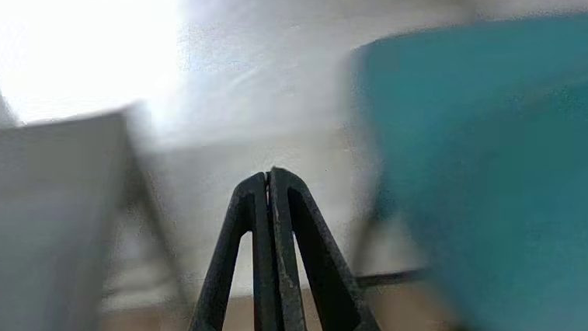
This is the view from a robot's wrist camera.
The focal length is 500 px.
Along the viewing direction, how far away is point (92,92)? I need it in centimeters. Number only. 165.8
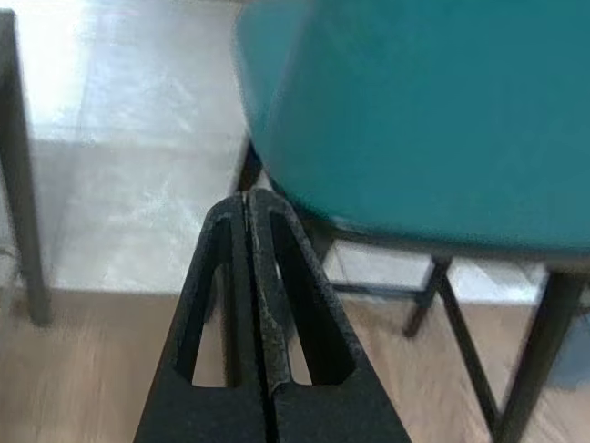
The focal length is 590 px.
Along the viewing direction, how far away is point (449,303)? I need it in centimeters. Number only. 100.1
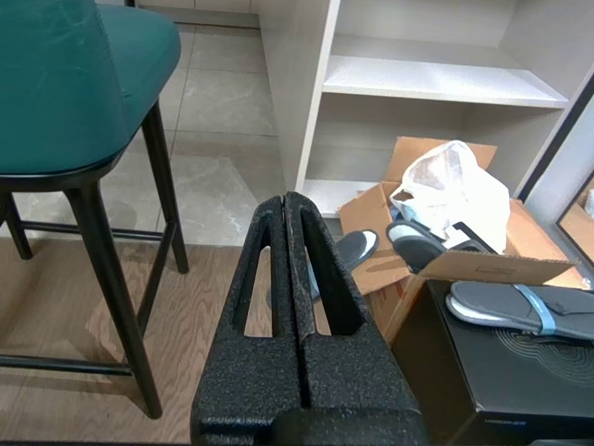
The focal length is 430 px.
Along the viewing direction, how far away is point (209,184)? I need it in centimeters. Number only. 134.1
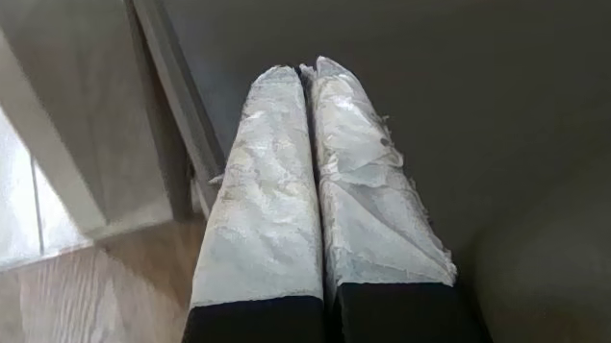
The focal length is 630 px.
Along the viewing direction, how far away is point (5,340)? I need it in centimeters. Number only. 83.5
